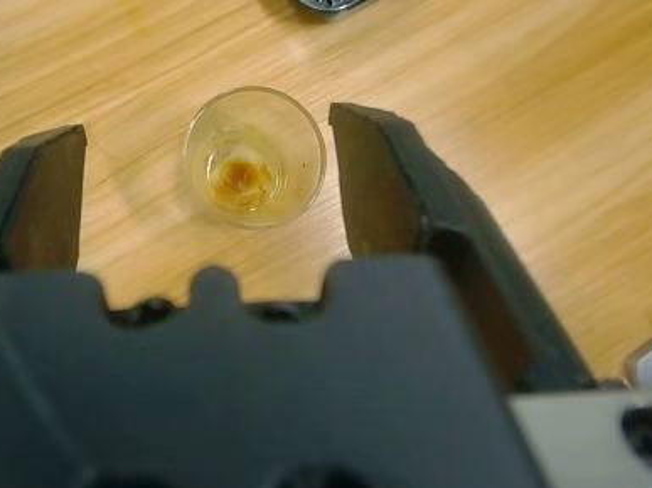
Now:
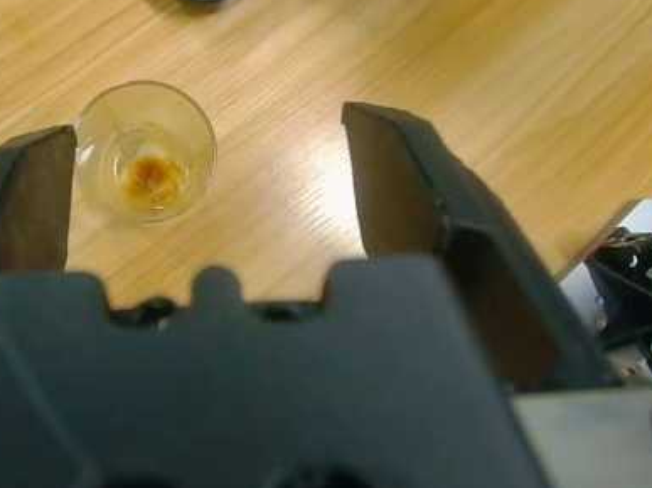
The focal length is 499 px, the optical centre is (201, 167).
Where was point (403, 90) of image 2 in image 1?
[511, 128]
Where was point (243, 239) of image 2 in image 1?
[324, 255]
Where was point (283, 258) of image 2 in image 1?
hidden
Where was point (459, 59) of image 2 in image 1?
[575, 105]
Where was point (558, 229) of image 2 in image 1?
out of view
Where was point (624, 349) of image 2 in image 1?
out of view
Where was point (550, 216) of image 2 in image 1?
[646, 282]
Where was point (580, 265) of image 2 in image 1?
out of view
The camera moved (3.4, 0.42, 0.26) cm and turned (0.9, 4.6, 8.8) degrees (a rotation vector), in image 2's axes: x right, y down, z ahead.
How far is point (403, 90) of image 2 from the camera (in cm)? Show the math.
Match in image 1: (511, 128)
Lens distortion: small
With the camera's turn undone = (511, 128) rotated by (-0.9, -4.6, -8.8) degrees = (449, 96)
Parallax in x = 449 − 403 = 46 px
Pixels from centre = 449 − 201 = 248 px
Depth = (focal length × move right − pixels from centre × move ahead) / parallax = (499 × 3.4 − 248 × 0.26) / 46 = (1696.6 − 64.48) / 46 = 1632.12 / 46 = 35.5 cm
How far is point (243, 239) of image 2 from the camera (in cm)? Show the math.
Match in image 1: (324, 255)
Lens distortion: small
With the camera's turn undone = (324, 255) rotated by (-0.9, -4.6, -8.8) degrees = (295, 245)
Parallax in x = 295 − 243 = 52 px
Pixels from centre = 295 − 201 = 94 px
Depth = (focal length × move right − pixels from centre × move ahead) / parallax = (499 × 3.4 − 94 × 0.26) / 52 = (1696.6 − 24.44) / 52 = 1672.16 / 52 = 32.2 cm
